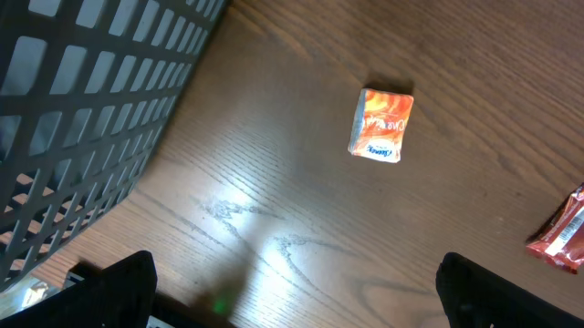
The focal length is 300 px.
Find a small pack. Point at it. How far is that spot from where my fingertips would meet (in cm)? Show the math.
Where the fingertips would meet: at (291, 269), depth ≈ 9.5 cm
Small pack: at (381, 125), depth ≈ 31.8 cm
Forward = object depth - fingertip depth = 31.8 - 9.5 = 22.3 cm
Right of the fingertips ≈ 9.5 cm
Down from the fingertips ≈ -7.6 cm
Total distance = √(forward² + right² + down²) = √(22.3² + 9.5² + (-7.6)²) = 25.4 cm
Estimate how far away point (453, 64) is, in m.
0.326
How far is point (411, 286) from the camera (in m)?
0.391
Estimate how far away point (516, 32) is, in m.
0.314
